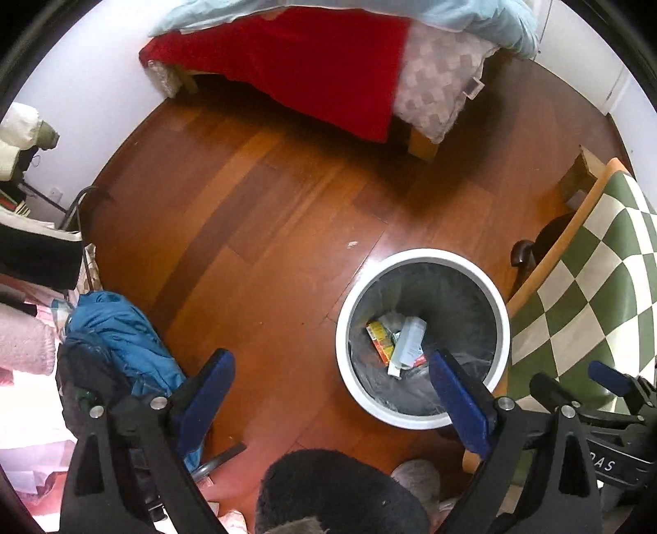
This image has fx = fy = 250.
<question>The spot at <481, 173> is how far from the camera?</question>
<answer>66.5 cm</answer>
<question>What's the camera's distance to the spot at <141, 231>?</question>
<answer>75.3 cm</answer>
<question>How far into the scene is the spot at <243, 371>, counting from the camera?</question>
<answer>58.3 cm</answer>
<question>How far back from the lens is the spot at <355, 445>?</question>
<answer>50.7 cm</answer>
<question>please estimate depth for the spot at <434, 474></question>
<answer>41.2 cm</answer>
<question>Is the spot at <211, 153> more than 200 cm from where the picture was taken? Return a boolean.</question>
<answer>false</answer>
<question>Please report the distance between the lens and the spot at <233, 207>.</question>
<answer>71.9 cm</answer>
